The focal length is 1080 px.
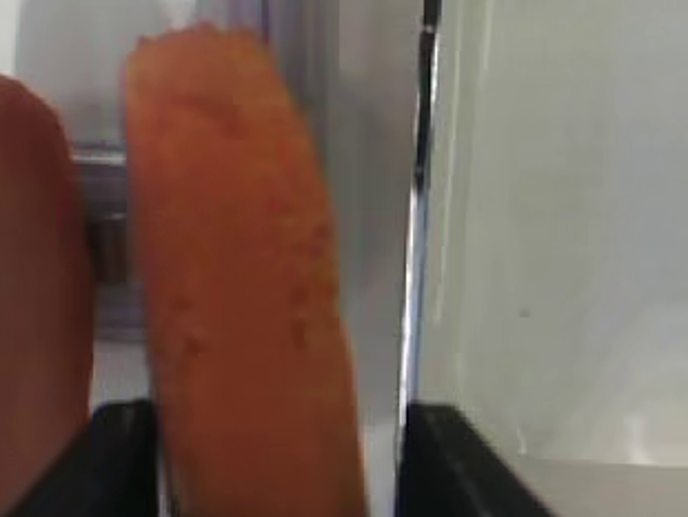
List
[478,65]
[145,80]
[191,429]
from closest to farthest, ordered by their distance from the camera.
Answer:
[191,429], [145,80], [478,65]

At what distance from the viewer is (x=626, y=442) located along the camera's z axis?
21.0 centimetres

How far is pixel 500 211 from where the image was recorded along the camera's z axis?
0.186m

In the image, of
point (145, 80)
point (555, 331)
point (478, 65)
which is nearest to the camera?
point (145, 80)

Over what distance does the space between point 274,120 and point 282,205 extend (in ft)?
0.037

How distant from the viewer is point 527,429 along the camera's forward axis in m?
0.210

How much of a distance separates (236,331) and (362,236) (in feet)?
0.307

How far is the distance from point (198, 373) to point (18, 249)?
5.8cm

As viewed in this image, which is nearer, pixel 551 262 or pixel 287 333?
pixel 287 333

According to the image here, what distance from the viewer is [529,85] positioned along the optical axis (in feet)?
0.572

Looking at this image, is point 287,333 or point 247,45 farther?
point 247,45

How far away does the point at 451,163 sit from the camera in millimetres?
181

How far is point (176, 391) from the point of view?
0.096 m

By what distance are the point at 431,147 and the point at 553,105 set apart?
0.020m

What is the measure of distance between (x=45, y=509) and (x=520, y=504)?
4.0cm

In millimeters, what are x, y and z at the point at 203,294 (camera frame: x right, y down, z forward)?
(-13, 3, 97)

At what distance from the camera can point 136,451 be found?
0.104 metres

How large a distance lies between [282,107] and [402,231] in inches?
3.10

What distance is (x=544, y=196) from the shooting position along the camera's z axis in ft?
0.605

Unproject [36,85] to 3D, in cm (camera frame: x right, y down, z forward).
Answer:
(-5.1, -2.9, 17.6)

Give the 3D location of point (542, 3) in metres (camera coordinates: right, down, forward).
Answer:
(0.030, -0.039, 0.167)

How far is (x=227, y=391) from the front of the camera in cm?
9.5

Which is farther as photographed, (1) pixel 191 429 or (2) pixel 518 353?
(2) pixel 518 353
